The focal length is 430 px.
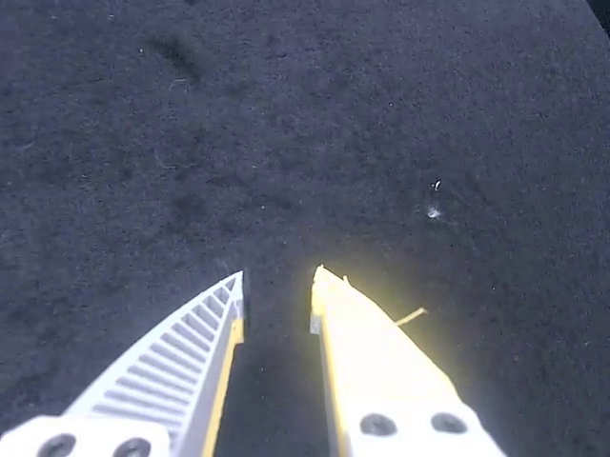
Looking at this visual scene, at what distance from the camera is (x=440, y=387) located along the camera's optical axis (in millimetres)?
89

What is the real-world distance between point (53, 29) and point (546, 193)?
288 millimetres

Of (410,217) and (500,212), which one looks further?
(500,212)

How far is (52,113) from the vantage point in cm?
17.6

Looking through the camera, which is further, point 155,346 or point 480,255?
point 480,255

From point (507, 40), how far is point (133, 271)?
301 mm

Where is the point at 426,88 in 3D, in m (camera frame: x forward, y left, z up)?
(0.267, -0.076, 0.087)

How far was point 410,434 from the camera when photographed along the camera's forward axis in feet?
0.251

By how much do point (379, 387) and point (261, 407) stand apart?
9.8 cm

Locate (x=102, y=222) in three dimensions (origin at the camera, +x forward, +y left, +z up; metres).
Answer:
(0.171, 0.080, 0.003)

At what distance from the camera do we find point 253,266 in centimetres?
18.9

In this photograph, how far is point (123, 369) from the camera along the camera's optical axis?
92 mm

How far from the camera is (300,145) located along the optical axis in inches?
8.59

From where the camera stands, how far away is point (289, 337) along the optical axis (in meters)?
0.185

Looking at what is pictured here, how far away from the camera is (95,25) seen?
0.195 metres

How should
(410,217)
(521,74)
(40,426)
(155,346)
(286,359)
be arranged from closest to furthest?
1. (40,426)
2. (155,346)
3. (286,359)
4. (410,217)
5. (521,74)

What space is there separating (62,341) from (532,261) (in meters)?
0.244

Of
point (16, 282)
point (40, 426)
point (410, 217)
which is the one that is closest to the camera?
point (40, 426)

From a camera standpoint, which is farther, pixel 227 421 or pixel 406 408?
pixel 227 421

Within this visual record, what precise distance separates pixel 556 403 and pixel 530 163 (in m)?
0.146

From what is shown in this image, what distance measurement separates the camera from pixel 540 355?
236mm

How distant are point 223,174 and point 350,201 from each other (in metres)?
0.065

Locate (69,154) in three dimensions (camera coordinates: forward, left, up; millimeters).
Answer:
(174, 94, 30)
